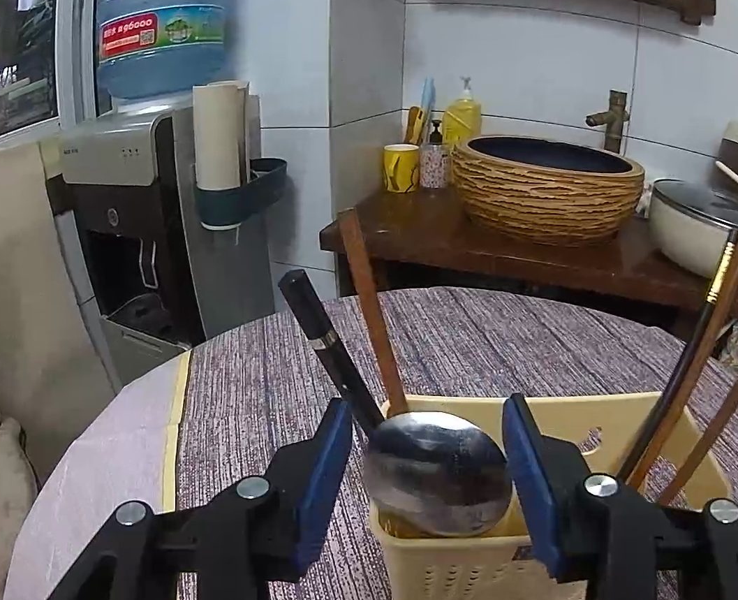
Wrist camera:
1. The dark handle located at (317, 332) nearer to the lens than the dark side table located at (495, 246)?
yes
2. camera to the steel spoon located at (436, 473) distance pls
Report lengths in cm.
In this image, the depth of the steel spoon located at (436, 473) is roughly 10.8 cm.
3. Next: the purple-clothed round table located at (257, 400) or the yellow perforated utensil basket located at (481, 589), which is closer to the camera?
Between the purple-clothed round table located at (257, 400) and the yellow perforated utensil basket located at (481, 589), the one that comes first in depth is the yellow perforated utensil basket.
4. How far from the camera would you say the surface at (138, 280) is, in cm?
Relative to the camera, the surface at (138, 280) sits at a depth of 81.3 cm.
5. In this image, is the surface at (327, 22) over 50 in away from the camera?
no
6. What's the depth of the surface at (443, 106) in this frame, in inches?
The surface at (443, 106) is at a depth of 40.3 in.
